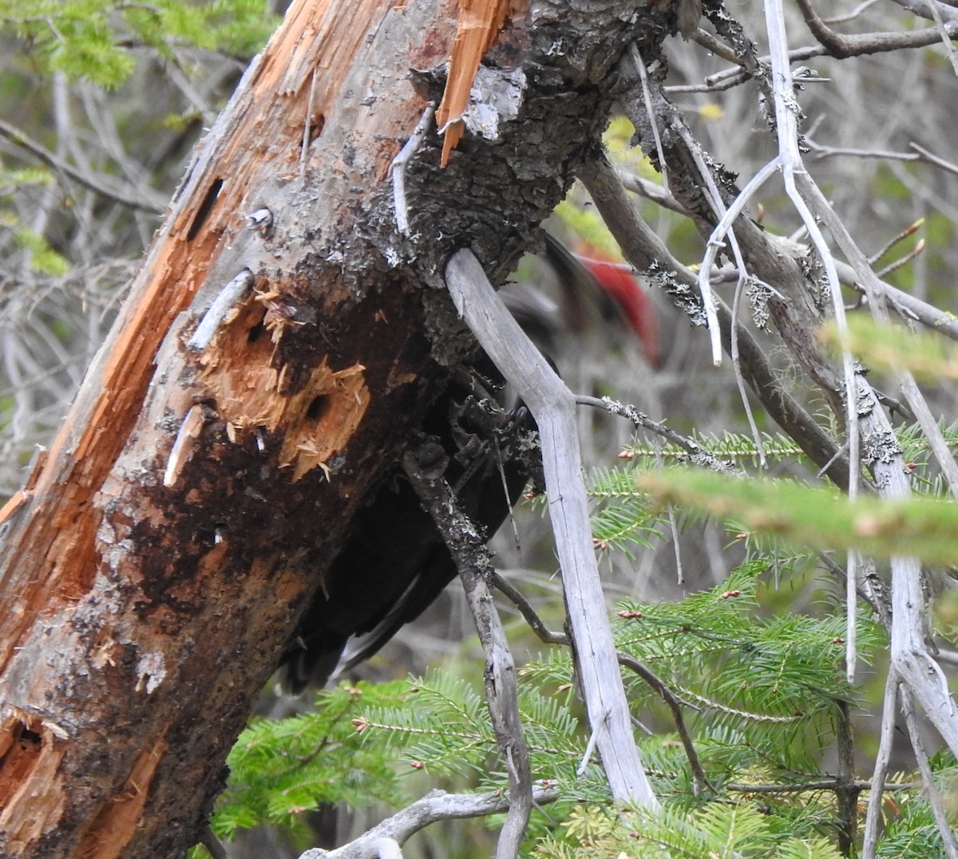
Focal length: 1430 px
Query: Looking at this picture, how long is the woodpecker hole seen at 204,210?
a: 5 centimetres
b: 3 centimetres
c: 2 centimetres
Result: a: 5 centimetres
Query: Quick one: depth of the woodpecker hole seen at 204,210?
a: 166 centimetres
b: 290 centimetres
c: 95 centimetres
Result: c: 95 centimetres
